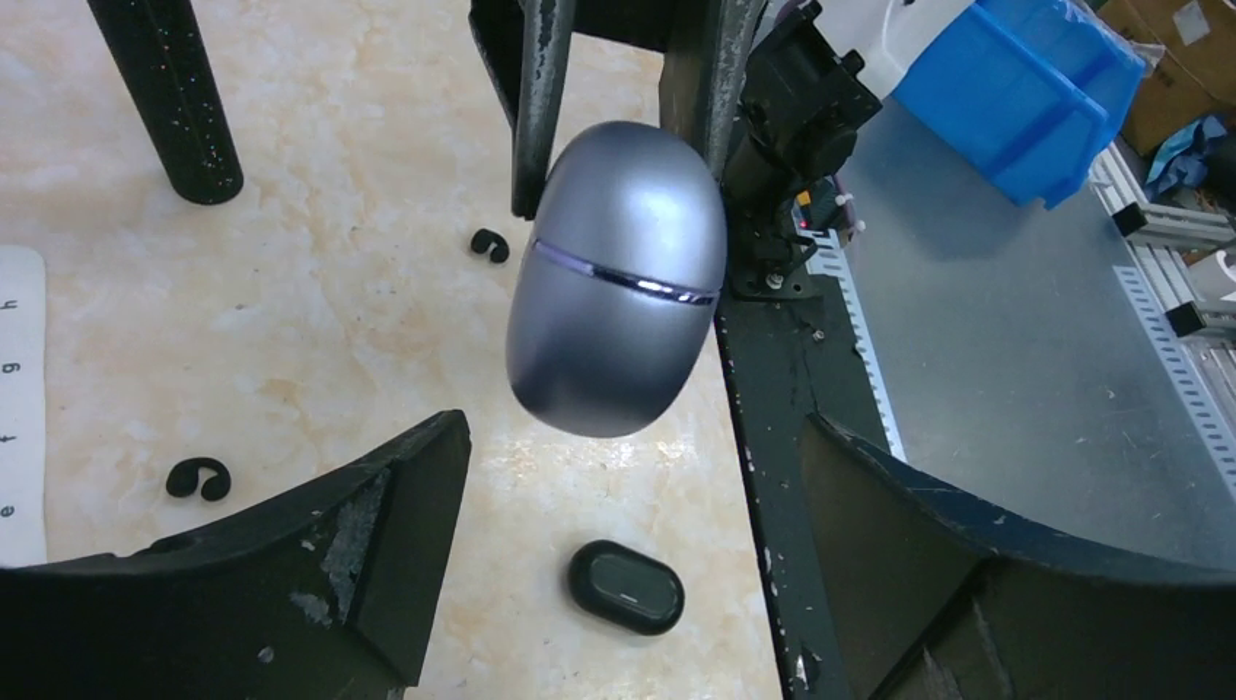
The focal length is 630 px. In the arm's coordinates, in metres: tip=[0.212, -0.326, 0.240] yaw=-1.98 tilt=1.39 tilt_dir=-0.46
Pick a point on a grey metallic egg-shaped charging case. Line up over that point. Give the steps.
Grey metallic egg-shaped charging case: at (624, 255)
Going straight down, the gripper lands at: (519, 583)
Error right in the image ≈ -0.021 m, ignoring height (the point only appears right of the landing spot because of the viewpoint)
Error up in the image ≈ -0.009 m, ignoring height (the point only appears above the landing spot because of the viewpoint)
Image right, in the arm's axes = (cos(yaw), sin(yaw)) = (cos(-1.98), sin(-1.98)) = (-0.398, -0.917)
Image up, in the arm's axes = (-sin(yaw), cos(yaw)) = (0.917, -0.398)
Move = error right × image right + error up × image up = -0.021 × (-0.398, -0.917) + (-0.009) × (0.917, -0.398) = (0.000, 0.023) m
Target = tip + move = (0.212, -0.326) + (0.000, 0.023) = (0.212, -0.303) m
Distance to move = √(0.000² + 0.023²) = 0.023 m
Lined up before moving (within 0.02 m)? 0.023 ≥ 0.02, so no
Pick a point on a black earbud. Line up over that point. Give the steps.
Black earbud: at (182, 480)
Going straight down, the gripper lands at: (519, 583)
Error right in the image ≈ -0.170 m
Error up in the image ≈ 0.037 m
Image right, in the arm's axes = (cos(yaw), sin(yaw)) = (cos(-1.98), sin(-1.98)) = (-0.398, -0.917)
Image up, in the arm's axes = (-sin(yaw), cos(yaw)) = (0.917, -0.398)
Move = error right × image right + error up × image up = -0.170 × (-0.398, -0.917) + 0.037 × (0.917, -0.398) = (0.102, 0.141) m
Target = tip + move = (0.212, -0.326) + (0.102, 0.141) = (0.314, -0.185) m
Distance to move = √(0.102² + 0.141²) = 0.174 m
Lined up before moving (within 0.02 m)? 0.174 ≥ 0.02, so no
